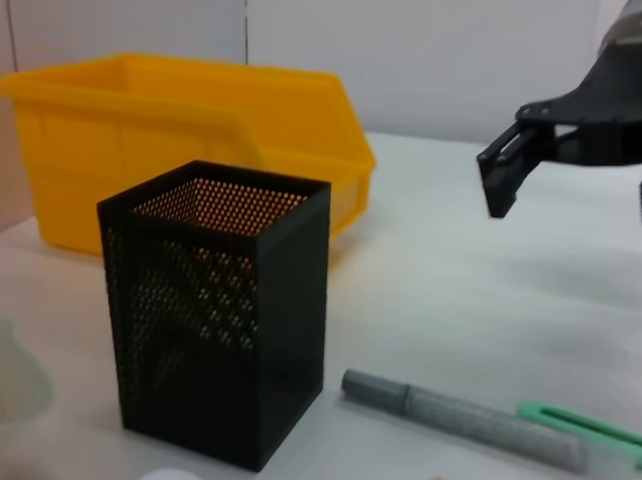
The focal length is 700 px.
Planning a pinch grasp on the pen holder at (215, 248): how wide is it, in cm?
9.8 cm
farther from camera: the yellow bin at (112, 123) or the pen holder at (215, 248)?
the yellow bin
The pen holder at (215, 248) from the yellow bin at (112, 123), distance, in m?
0.209 m
